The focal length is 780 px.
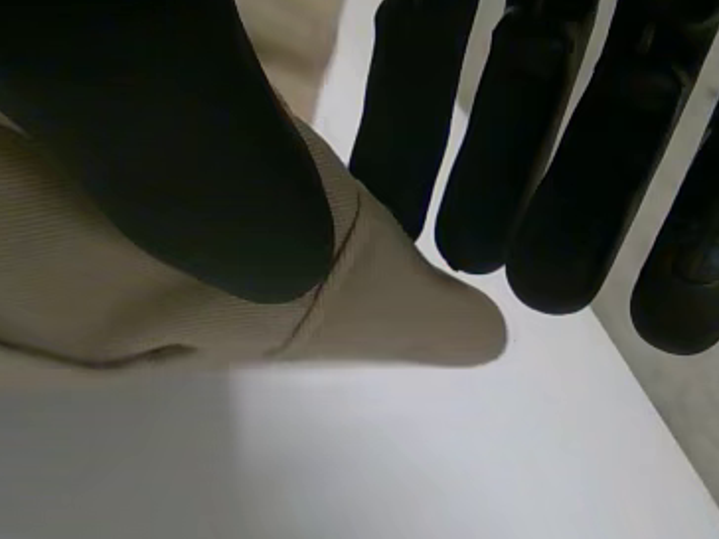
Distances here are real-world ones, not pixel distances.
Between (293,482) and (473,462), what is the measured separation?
10.9 cm

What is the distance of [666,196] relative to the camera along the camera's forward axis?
57.7 centimetres

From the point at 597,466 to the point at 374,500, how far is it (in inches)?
7.96

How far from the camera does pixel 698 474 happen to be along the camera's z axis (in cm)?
53.7

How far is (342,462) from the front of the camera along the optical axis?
0.880 feet

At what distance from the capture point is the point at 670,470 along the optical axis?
0.501m

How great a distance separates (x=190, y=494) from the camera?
217mm

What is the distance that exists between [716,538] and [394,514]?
0.323 metres

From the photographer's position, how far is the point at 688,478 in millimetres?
516

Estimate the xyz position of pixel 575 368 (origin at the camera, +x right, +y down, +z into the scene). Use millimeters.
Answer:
(140, 64, 492)

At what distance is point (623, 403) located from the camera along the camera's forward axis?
512mm

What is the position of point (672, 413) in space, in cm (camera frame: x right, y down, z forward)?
(23.4, 10.8, 55.6)

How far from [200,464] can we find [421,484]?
0.099 m

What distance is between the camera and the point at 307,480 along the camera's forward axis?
0.822 ft

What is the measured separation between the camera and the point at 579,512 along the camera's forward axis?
0.372 metres

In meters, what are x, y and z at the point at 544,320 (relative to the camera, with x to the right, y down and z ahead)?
(0.123, 0.034, 0.507)
